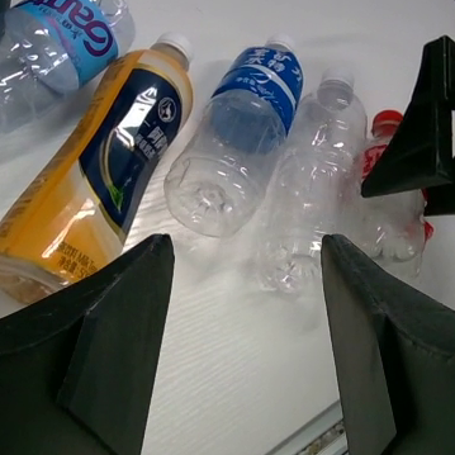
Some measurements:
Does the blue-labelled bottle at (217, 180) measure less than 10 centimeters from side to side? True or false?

true

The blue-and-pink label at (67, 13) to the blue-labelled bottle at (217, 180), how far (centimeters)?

14 centimeters

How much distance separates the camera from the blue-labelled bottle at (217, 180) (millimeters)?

313 millimeters

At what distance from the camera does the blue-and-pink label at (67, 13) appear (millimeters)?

307 millimeters

